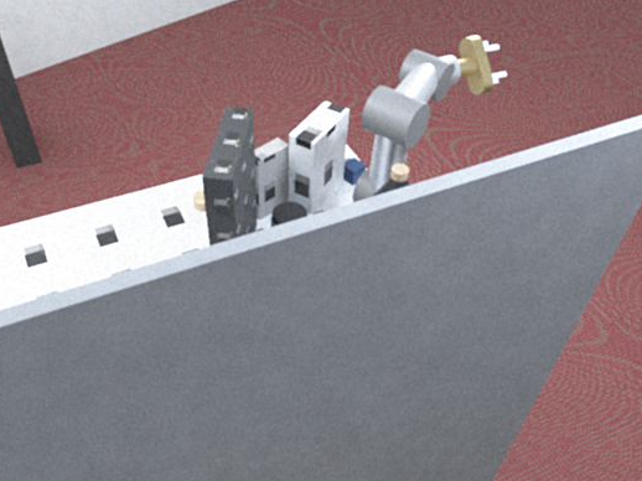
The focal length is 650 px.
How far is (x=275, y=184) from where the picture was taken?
1451 millimetres

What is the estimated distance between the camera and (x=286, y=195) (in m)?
1.505

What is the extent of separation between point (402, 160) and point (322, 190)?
0.294 m

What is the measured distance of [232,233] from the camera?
3.912 ft

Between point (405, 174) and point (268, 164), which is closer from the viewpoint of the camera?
point (405, 174)

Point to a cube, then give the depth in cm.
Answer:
[353, 170], 156.0 cm

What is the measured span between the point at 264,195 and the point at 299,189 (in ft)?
0.265

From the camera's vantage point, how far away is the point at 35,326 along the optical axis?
0.552 m

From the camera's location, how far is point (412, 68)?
145.5cm

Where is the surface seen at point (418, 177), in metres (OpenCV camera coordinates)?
(0.434, -0.280, 2.915)

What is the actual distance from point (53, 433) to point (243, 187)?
65.8cm

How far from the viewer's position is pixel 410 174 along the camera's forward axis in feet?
9.619

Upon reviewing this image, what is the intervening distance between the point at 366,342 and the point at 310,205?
2.254 ft

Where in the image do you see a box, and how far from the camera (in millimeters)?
[231, 177], 1108 millimeters

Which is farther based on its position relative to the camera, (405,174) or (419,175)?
(419,175)

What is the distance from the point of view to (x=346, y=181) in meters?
1.595

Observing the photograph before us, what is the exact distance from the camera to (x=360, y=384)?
0.897 m

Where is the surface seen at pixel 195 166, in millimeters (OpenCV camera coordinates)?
(-565, -332, 2903)
